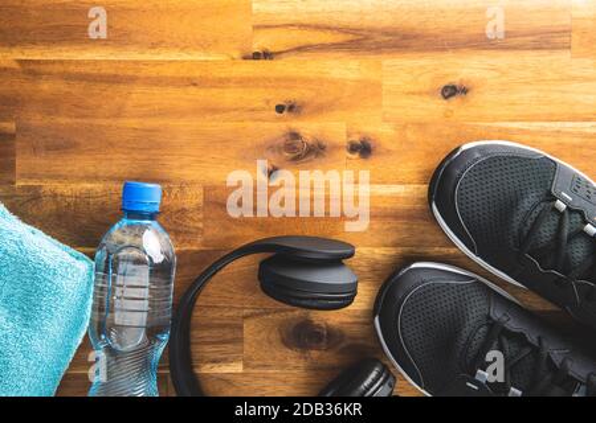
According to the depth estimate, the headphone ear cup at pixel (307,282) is 662 mm from the camera.
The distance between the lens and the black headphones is 665 mm.
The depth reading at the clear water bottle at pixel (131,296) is 755 mm.
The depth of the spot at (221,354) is 769 mm.
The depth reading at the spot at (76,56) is 759 mm.
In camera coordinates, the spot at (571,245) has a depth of 746 mm.
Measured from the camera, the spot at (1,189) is 764 mm away.
